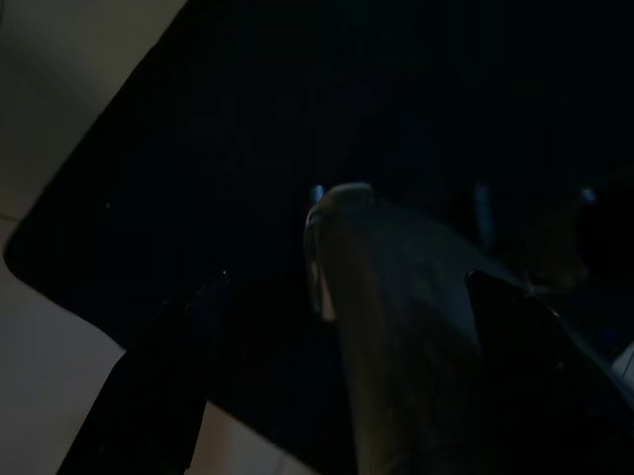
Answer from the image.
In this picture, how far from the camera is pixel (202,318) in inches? 3.5 inches
